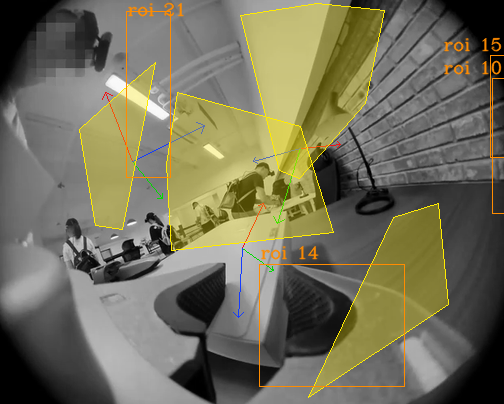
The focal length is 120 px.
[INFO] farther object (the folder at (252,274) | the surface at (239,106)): the surface at (239,106)
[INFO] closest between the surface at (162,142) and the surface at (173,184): the surface at (162,142)
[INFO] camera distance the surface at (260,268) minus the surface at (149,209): -4.70 m
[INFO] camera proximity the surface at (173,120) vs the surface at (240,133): the surface at (173,120)
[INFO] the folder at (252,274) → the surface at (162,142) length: 4.15 m
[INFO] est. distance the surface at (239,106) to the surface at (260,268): 3.30 m
